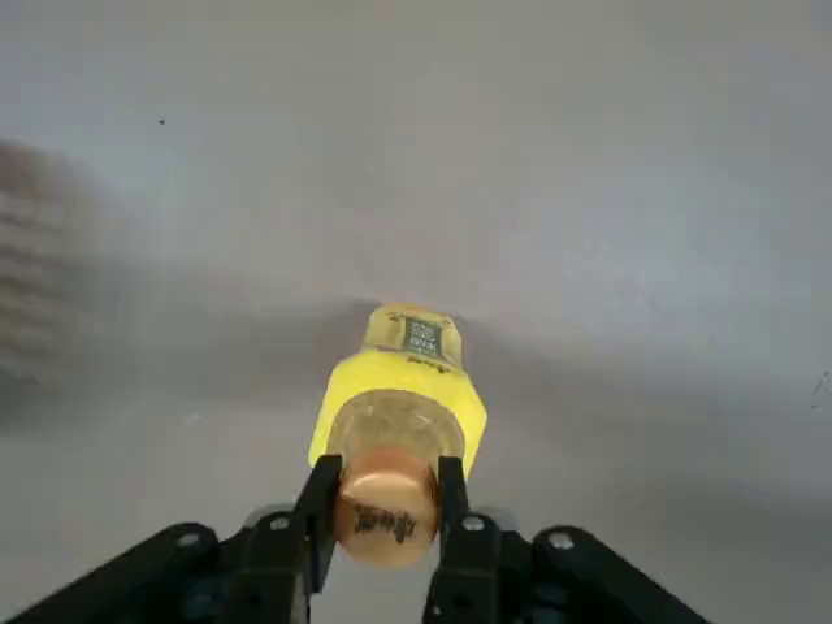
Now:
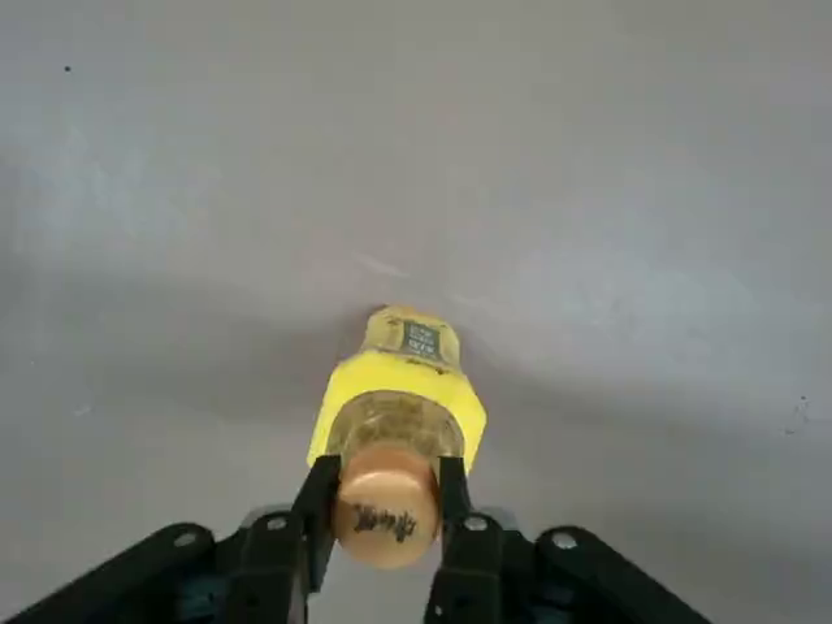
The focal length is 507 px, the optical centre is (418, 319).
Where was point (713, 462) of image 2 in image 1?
[744, 437]
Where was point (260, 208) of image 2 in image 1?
[335, 233]
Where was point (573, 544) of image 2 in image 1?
on the gripper
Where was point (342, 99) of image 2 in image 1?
[402, 132]
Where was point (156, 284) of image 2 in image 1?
[249, 305]
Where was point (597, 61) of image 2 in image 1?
[629, 82]
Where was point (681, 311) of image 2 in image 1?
[712, 304]
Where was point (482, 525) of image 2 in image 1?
on the gripper
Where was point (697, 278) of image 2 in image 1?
[726, 274]
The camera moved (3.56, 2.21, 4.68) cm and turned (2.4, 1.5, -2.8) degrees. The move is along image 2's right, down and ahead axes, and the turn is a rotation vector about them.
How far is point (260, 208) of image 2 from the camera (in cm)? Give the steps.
Same point in image 1: (335, 233)
Lens distortion: small
With the camera's turn undone = (335, 233) rotated by (-2.4, -1.5, 2.8) degrees = (326, 250)
Disparity in x = 326 − 260 = 66 px
Pixels from centre = 326 − 418 = -92 px
Depth = (focal length × move right − pixels from centre × move ahead) ÷ disparity = (507 × 3.56 − (-92) × 4.68) ÷ 66 = (1804.92 − (-430.56)) ÷ 66 = 2235.48 ÷ 66 = 33.9 cm
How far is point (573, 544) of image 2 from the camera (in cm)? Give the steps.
Same point in image 1: it moves with the camera, so can't triangulate
Estimated depth ≈ 10.0 cm
